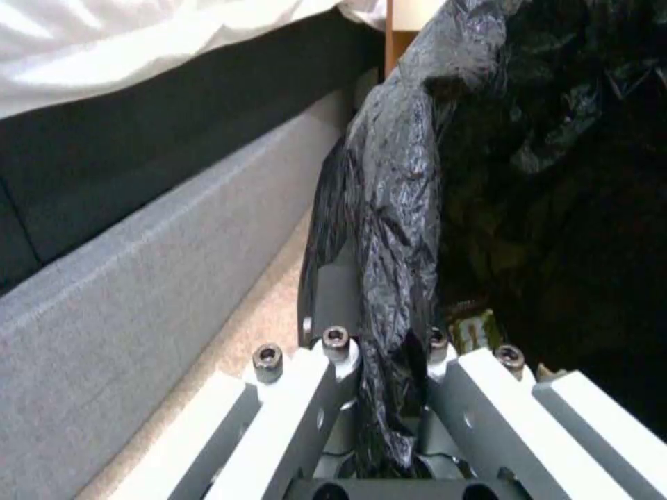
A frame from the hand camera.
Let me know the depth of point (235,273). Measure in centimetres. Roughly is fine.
Approximately 54cm
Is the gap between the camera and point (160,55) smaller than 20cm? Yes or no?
No
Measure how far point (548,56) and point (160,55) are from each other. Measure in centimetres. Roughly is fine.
Approximately 34cm
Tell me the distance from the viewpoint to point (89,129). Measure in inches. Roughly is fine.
Approximately 13in
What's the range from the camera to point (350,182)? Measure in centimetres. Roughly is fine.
Approximately 13cm
